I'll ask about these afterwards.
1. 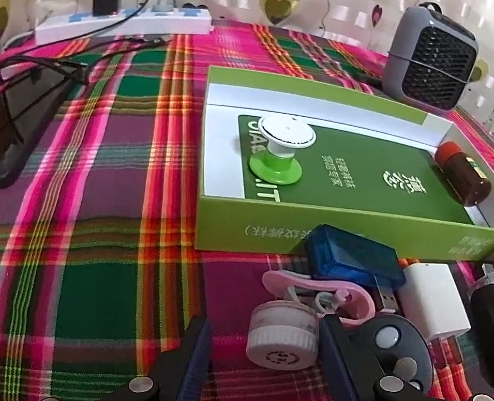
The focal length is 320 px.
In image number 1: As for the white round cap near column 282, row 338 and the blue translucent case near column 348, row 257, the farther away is the blue translucent case.
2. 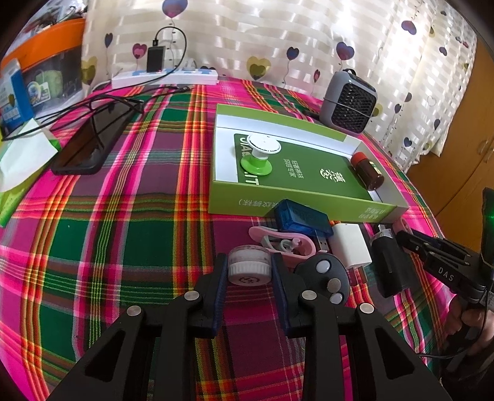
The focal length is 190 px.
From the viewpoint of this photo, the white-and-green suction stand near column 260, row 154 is eighteen centimetres away.
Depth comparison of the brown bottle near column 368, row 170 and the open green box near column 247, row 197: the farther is the brown bottle.
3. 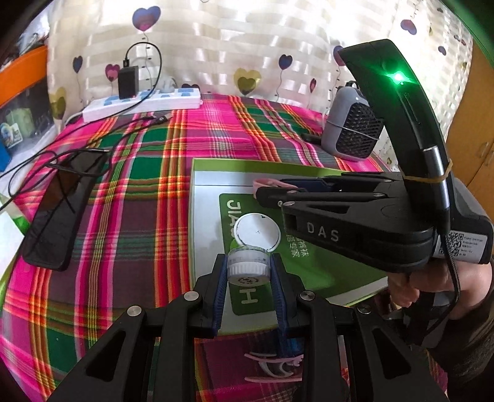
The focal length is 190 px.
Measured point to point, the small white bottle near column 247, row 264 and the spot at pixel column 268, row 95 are forty-eight centimetres apart.
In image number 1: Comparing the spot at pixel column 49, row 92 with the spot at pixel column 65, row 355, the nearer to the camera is the spot at pixel column 65, row 355.
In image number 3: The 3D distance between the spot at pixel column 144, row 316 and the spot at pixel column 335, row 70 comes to sixty-three centimetres.
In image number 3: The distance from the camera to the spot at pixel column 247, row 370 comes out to ten centimetres.
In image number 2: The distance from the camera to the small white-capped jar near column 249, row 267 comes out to ten centimetres.
